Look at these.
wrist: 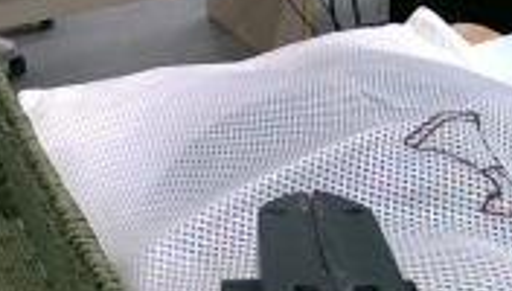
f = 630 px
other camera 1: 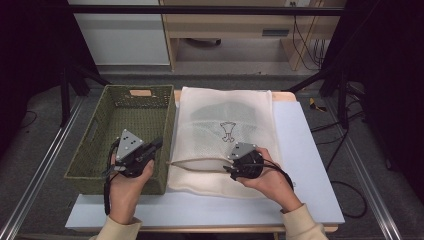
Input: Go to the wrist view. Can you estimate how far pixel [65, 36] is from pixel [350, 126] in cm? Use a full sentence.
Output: The distance separating pixel [350, 126] and pixel [65, 36] is roughly 187.8 cm.
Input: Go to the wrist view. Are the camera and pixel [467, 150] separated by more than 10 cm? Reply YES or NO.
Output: YES
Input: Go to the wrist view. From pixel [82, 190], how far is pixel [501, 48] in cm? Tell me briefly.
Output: Straight-line distance, pixel [82, 190] to pixel [501, 48]: 42.0 cm.
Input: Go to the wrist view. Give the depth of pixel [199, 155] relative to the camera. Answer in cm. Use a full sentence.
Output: The estimated depth of pixel [199, 155] from the camera is 38.0 cm.
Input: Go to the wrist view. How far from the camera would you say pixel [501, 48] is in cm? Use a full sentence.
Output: The camera is separated from pixel [501, 48] by 61.8 cm.
